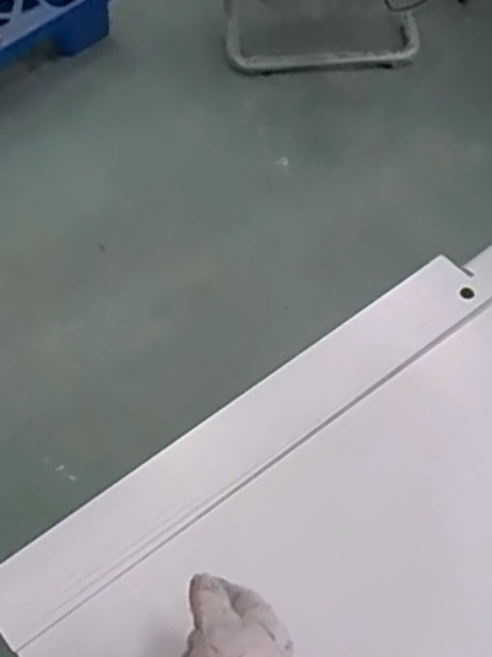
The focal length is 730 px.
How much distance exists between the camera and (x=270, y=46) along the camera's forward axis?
2.392m

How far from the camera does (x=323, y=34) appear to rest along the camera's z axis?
2.364 m

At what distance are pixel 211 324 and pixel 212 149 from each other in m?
0.573

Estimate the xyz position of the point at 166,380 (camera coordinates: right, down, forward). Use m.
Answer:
(-0.176, 0.116, 1.612)

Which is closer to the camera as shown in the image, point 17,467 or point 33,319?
point 17,467

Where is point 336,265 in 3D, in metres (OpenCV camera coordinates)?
(0.217, -0.143, 1.793)

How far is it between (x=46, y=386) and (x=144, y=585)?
1064 mm

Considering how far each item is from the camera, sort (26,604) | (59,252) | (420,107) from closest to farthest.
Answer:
(26,604) → (59,252) → (420,107)

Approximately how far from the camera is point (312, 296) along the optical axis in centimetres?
173.2

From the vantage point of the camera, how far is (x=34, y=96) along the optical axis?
85.36 inches

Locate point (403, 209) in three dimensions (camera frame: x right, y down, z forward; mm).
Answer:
(386, -285, 1874)

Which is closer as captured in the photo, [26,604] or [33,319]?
[26,604]

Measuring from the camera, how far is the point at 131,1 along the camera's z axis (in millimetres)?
2394

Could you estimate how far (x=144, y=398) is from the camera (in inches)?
62.43

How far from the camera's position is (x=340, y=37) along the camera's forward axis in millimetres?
2369

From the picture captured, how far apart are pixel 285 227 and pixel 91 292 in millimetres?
497

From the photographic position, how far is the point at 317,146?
2043 millimetres

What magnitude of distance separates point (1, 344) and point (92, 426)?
12.23 inches

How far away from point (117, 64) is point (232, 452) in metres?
1.842

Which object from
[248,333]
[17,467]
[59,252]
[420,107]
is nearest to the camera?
[17,467]

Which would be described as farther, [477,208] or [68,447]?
[477,208]

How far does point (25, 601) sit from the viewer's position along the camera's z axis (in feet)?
1.909

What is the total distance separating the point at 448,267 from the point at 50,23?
1785mm
